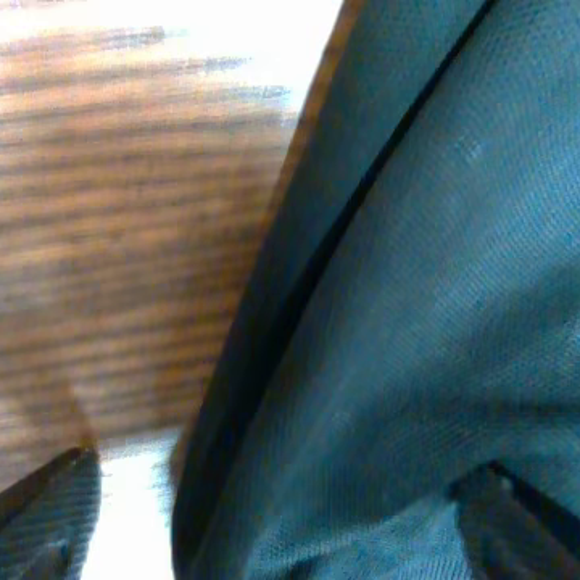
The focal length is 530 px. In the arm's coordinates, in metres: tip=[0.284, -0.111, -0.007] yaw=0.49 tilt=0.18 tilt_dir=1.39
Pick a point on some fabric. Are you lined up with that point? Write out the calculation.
Fabric: at (517, 306)
Going straight down, the gripper lands at: (277, 476)
Offset right in the image ≈ 0.042 m
Offset up in the image ≈ 0.031 m
Image right, in the arm's axes = (cos(yaw), sin(yaw)) = (cos(0.49), sin(0.49)) = (0.882, 0.471)
Image up, in the arm's axes = (-sin(yaw), cos(yaw)) = (-0.471, 0.882)
Move = offset right × image right + offset up × image up = 0.042 × (0.882, 0.471) + 0.031 × (-0.471, 0.882) = (0.022, 0.047) m
Target = tip + move = (0.284, -0.111) + (0.022, 0.047) = (0.306, -0.064) m
Length of the move = √(0.022² + 0.047²) = 0.052 m
Lined up (within 0.02 m)? 0.052 ≥ 0.02, so no
